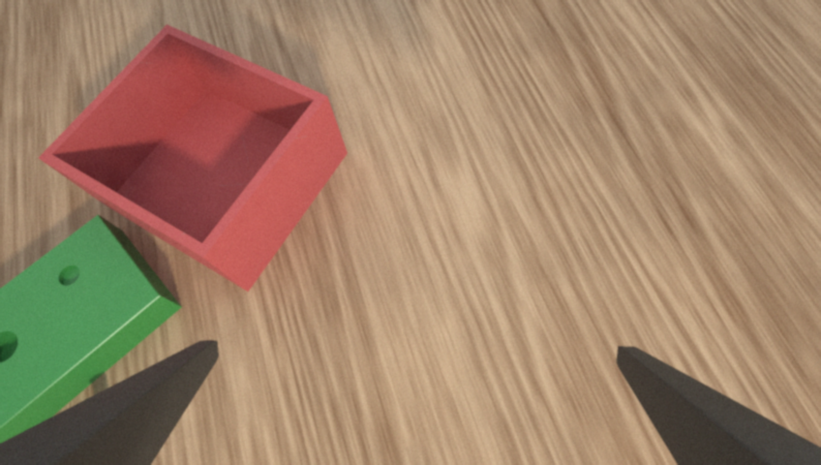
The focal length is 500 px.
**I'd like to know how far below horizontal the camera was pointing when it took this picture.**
66 degrees

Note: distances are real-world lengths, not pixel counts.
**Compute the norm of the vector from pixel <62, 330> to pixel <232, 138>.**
13.8 centimetres

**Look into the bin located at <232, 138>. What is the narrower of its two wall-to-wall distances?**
9.0 centimetres

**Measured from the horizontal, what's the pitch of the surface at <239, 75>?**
90 degrees

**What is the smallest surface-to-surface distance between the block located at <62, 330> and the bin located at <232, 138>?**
0.7 centimetres

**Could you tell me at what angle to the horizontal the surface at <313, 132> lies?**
90 degrees

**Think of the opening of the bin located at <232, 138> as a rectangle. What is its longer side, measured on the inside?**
10.2 centimetres

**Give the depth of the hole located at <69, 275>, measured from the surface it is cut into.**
0.3 centimetres

